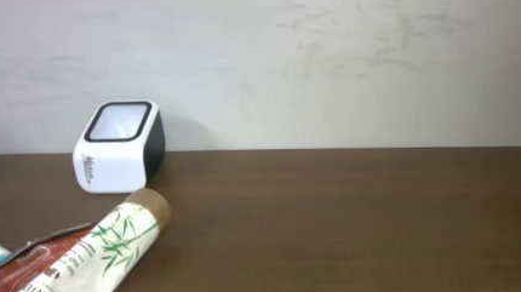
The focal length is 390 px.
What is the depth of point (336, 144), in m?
0.63
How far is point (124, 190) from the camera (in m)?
0.51
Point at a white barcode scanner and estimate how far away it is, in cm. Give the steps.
Position in the image: (119, 148)
Opposite edges: (75, 147), (164, 147)
Span in pixels = 164 − 75 = 89 px
True span ≈ 11.5 cm
Depth = focal length × true span / span in pixels = 390 × 11.5 / 89 = 50.4 cm
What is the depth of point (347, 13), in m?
0.54
